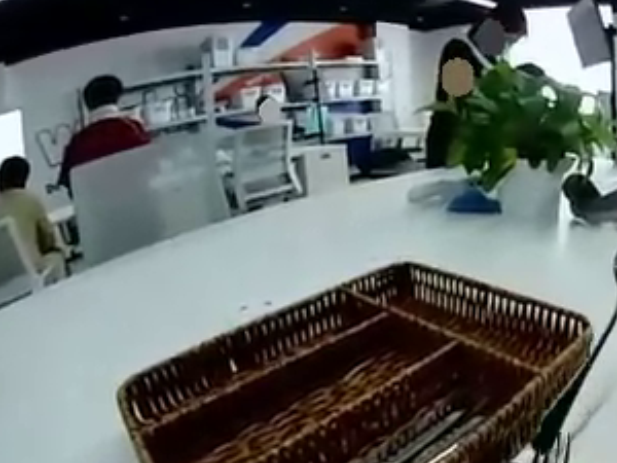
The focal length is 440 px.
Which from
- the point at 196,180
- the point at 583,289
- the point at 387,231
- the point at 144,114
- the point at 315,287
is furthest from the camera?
the point at 144,114

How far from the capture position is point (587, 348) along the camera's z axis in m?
0.292

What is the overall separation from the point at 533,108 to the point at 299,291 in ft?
1.659

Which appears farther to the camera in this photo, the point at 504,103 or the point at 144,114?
the point at 144,114

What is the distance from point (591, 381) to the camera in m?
0.292

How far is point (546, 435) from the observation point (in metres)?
0.251

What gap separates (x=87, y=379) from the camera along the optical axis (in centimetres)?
43.9

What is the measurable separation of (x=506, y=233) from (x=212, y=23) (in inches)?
169.57

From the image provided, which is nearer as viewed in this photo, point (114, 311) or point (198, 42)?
point (114, 311)

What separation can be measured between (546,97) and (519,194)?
0.679 ft

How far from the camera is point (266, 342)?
15.93 inches

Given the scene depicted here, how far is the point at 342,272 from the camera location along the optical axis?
24.20 inches

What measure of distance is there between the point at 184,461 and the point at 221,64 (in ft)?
14.282

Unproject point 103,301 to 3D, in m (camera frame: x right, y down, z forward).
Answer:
(-0.354, 0.101, 0.680)

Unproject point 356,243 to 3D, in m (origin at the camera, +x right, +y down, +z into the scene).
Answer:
(0.082, 0.021, 0.737)

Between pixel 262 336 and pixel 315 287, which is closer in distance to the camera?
pixel 262 336

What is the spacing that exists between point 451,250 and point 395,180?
2.153ft

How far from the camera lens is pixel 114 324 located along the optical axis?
57.5 centimetres

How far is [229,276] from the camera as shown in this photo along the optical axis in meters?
0.678

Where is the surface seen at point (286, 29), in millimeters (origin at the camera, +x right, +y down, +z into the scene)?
(-341, -2195, 4418)

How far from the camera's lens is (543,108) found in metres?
0.662

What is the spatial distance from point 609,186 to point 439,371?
0.670m

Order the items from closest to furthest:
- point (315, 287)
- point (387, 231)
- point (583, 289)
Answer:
point (583, 289)
point (315, 287)
point (387, 231)
